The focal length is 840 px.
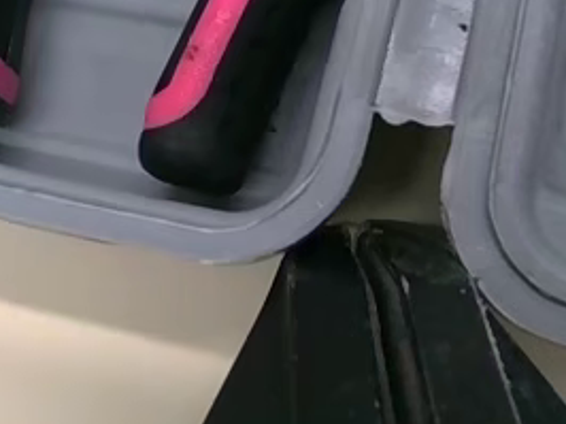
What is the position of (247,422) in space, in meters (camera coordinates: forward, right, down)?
(0.068, -0.003, 0.017)

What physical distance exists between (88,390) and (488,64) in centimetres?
6.2

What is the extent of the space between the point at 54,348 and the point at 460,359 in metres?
0.054

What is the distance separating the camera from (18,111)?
10.6 centimetres

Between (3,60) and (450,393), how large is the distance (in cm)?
6.3

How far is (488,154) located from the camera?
7.9cm

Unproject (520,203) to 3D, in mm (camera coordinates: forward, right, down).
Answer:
(78, 22, -1)

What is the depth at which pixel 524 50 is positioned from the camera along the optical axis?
0.081 meters

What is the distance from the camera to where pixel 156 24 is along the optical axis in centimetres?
10.6

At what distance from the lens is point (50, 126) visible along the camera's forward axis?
0.106 metres

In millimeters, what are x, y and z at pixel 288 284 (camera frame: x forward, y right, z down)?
(85, 1, 7)

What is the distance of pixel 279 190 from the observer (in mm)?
97

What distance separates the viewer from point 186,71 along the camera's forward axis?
8.8 centimetres

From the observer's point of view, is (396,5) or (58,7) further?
(58,7)

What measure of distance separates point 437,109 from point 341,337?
2.4 centimetres

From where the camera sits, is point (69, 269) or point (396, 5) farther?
point (69, 269)

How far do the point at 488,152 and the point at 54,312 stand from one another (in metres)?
0.058

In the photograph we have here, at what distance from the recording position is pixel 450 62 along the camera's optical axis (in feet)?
0.271

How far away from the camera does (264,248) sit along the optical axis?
0.264 ft
